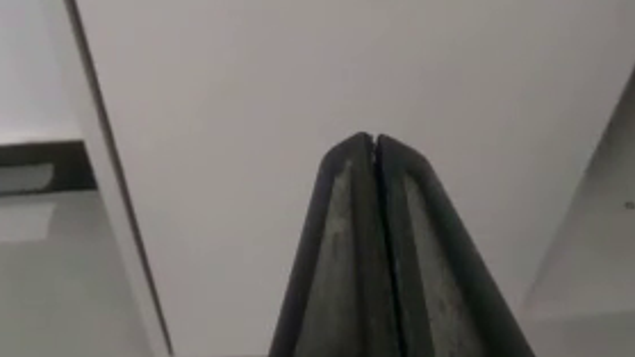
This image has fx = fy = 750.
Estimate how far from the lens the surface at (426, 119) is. roughly 33.7 cm
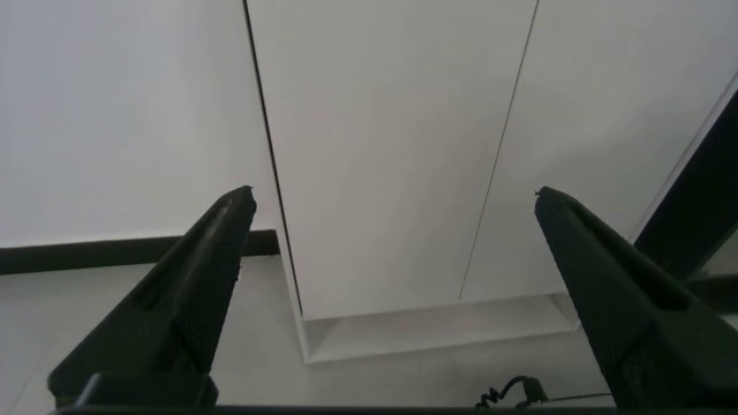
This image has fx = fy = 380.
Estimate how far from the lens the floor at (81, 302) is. roughly 61.3 cm
